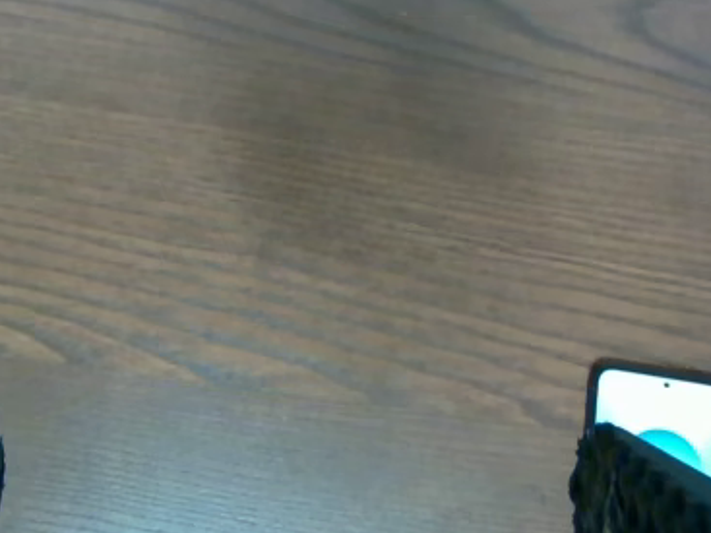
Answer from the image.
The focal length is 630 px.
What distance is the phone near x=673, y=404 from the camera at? around 323 mm
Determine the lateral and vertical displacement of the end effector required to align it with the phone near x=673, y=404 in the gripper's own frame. 200 mm to the right; 145 mm down
